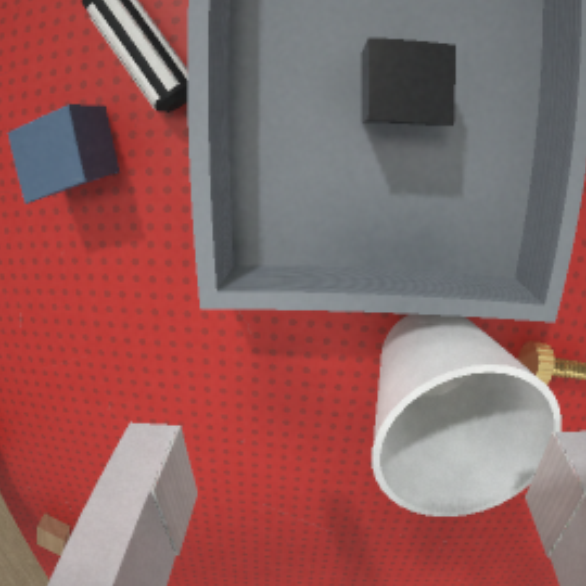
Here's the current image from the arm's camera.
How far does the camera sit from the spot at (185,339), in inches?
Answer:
about 9 in
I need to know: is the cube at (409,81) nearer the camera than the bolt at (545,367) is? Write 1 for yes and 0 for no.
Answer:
1
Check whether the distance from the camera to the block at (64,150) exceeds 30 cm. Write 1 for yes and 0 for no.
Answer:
0
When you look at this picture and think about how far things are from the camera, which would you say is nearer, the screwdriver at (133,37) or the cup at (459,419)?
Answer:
the screwdriver
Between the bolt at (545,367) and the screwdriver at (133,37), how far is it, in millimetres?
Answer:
about 240 mm
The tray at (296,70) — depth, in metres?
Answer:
about 0.17 m
